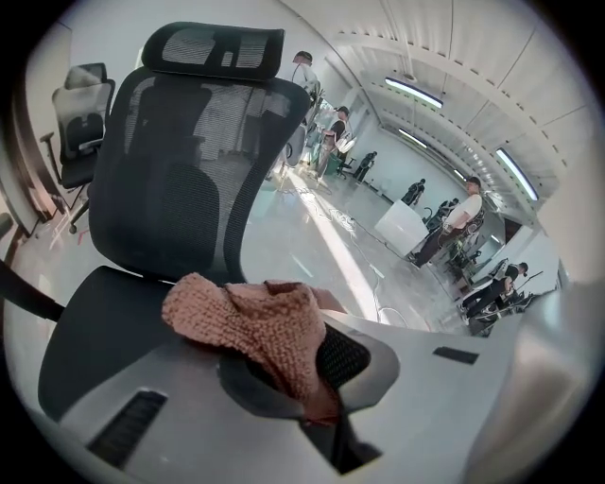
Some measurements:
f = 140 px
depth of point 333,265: 132 cm
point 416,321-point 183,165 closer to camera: Point 183,165
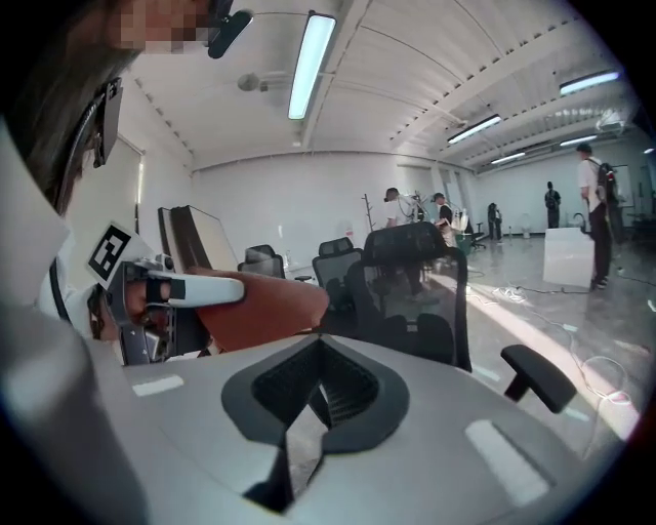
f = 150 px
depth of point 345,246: 158 cm
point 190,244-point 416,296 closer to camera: Point 416,296
